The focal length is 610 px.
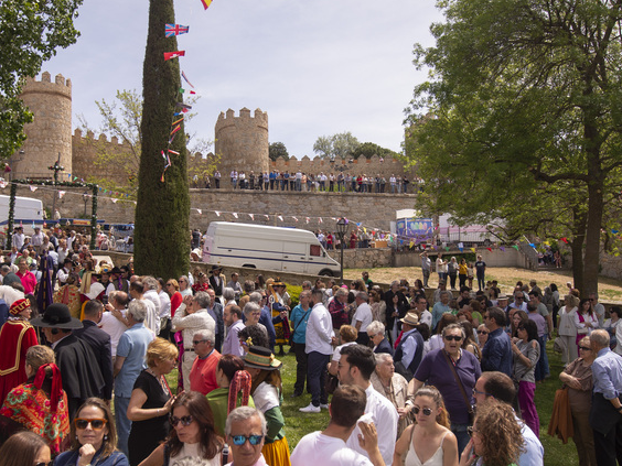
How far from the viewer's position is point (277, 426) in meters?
3.68

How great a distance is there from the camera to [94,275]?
11.5 metres

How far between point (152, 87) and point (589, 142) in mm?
10126

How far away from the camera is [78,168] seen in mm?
45777

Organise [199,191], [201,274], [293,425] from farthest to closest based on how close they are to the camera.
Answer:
1. [199,191]
2. [201,274]
3. [293,425]

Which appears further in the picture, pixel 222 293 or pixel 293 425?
pixel 222 293

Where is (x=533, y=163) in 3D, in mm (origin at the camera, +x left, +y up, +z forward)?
(-4695, 1458, 13239)

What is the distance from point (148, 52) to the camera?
15.3m

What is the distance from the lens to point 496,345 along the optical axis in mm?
6146

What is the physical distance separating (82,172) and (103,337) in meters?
43.9

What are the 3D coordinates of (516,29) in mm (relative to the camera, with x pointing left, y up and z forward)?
(-4229, 4201, 12977)

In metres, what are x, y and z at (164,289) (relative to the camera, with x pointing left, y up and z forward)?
(2.77, -1.07, 11.35)

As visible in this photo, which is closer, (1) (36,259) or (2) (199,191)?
(1) (36,259)

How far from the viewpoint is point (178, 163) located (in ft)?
50.0

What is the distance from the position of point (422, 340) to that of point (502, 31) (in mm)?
8372

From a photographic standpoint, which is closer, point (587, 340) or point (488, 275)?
point (587, 340)

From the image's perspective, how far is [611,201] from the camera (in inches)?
631

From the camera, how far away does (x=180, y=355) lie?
7.26m

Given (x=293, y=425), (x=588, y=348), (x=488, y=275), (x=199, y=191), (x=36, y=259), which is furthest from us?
(x=199, y=191)

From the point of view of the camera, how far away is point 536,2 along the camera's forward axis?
509 inches

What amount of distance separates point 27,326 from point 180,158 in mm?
10822

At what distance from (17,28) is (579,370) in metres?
14.1

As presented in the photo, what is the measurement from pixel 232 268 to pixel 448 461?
20248 mm
